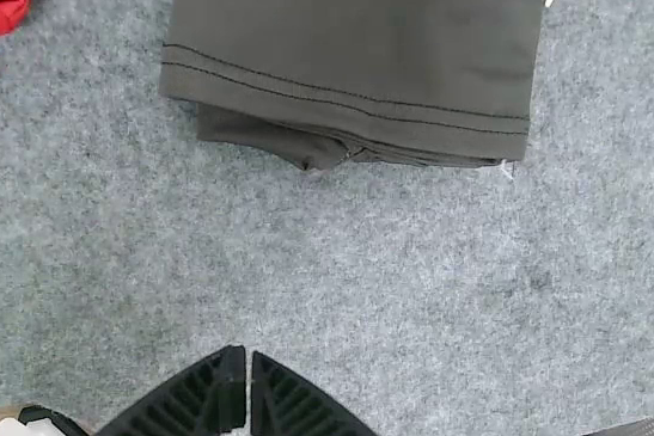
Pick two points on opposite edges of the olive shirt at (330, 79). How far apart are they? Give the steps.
True size ≈ 15.4 cm
Edges: (160, 79), (532, 79)
Apparent size = 532 - 160 = 372 px
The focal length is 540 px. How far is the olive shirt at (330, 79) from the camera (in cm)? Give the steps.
Distance = focal length · true size / apparent size = 540 · 15.4 / 372 = 22.4 cm
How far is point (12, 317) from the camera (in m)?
0.237
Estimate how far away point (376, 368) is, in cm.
28.4
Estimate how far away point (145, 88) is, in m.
0.230
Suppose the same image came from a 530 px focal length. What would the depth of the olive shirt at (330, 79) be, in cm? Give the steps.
Distance = focal length · true size / apparent size = 530 · 15.4 / 372 = 21.9 cm
